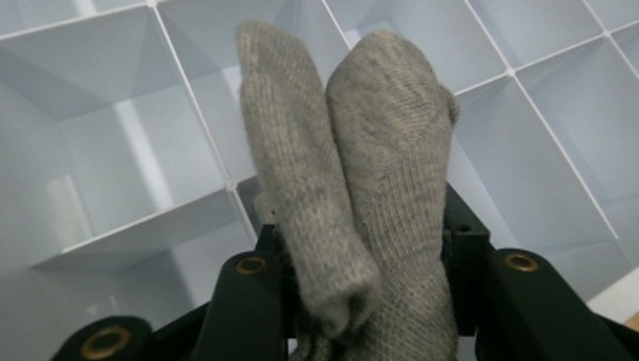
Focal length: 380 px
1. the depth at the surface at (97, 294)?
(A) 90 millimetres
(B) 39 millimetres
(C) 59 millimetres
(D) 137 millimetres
(D) 137 millimetres
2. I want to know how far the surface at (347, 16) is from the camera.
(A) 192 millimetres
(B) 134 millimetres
(A) 192 millimetres
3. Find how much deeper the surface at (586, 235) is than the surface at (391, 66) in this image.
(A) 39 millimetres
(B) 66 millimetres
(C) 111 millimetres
(B) 66 millimetres
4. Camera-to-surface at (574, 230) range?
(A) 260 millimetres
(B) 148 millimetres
(B) 148 millimetres
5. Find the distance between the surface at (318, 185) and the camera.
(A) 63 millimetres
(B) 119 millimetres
(A) 63 millimetres
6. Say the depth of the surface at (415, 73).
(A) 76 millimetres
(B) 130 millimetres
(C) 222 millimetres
(A) 76 millimetres
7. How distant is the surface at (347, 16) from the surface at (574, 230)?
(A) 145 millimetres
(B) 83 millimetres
(A) 145 millimetres
